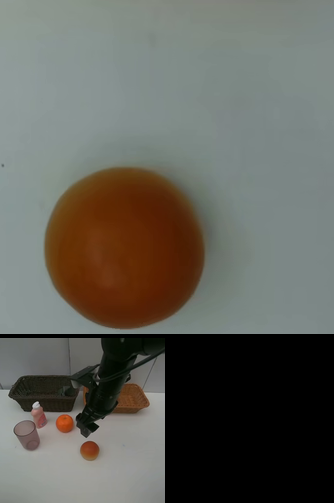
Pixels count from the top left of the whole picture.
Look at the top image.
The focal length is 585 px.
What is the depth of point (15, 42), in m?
0.260
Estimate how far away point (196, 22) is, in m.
0.255
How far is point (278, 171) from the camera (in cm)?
26.6
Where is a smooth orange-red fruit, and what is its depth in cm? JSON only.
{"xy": [125, 246], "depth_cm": 22.4}
